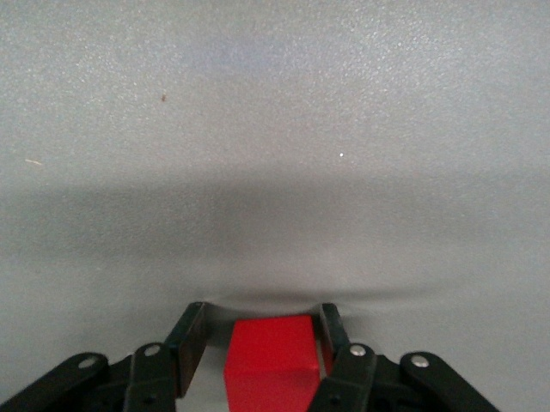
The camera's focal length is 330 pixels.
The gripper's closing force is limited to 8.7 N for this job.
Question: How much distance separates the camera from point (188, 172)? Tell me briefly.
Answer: The z-distance from the camera to point (188, 172) is 5.6in.

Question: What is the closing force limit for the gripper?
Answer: 8.7 N

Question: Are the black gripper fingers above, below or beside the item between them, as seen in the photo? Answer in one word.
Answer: Beside

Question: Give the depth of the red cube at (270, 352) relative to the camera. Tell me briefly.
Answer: The distance from the camera to the red cube at (270, 352) is 5.2in.

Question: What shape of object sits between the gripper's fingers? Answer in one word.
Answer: Block

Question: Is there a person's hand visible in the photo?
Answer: No, there is no hand in view.

